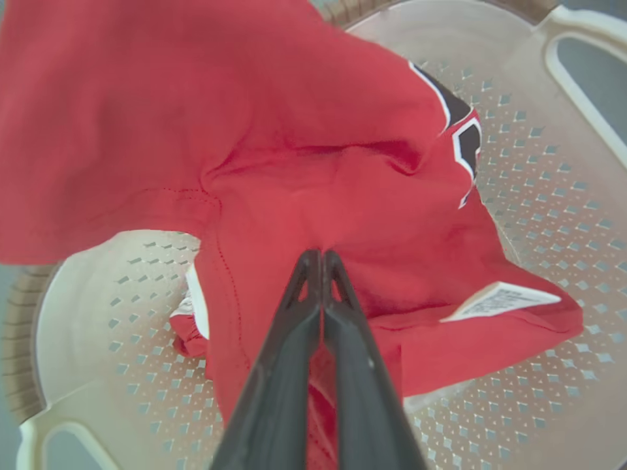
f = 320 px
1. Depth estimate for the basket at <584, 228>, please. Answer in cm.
16.1 centimeters
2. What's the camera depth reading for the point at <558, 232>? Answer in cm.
17.7 centimeters
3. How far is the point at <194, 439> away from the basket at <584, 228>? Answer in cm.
26.5 centimeters
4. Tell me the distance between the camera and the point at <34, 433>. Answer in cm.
13.3 centimeters
